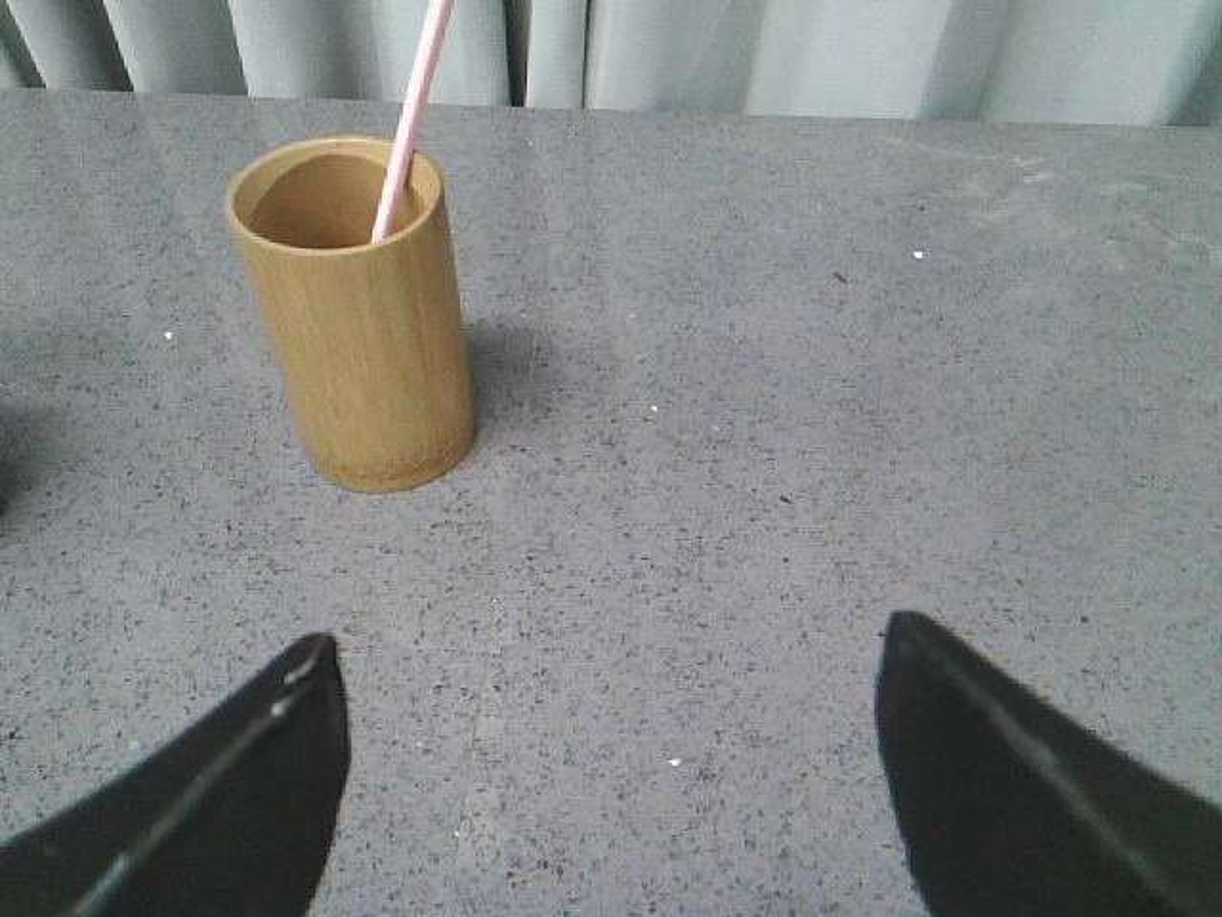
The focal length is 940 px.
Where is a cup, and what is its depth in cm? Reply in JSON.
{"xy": [363, 319], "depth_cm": 34.1}
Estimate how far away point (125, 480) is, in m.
0.420
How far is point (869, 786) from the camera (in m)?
0.327
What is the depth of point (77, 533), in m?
0.399
